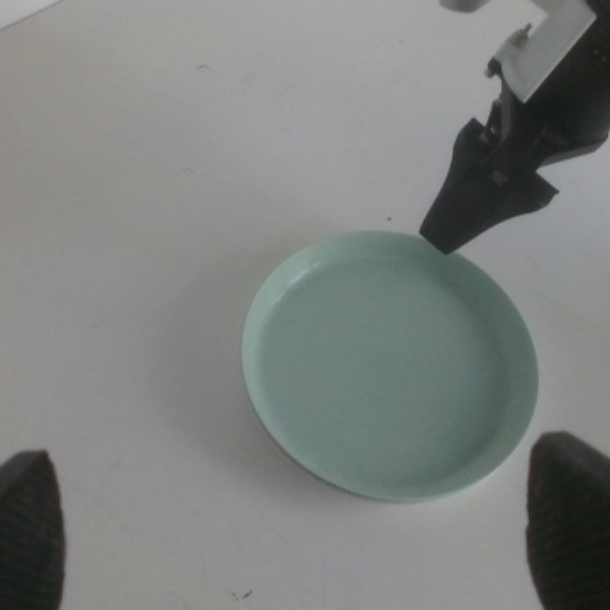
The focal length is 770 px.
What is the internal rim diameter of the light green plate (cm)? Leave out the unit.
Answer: 18.3
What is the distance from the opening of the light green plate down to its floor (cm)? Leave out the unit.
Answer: 2.2
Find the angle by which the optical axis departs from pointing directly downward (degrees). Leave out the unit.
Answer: 32
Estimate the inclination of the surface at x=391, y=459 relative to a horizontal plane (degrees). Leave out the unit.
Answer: 5
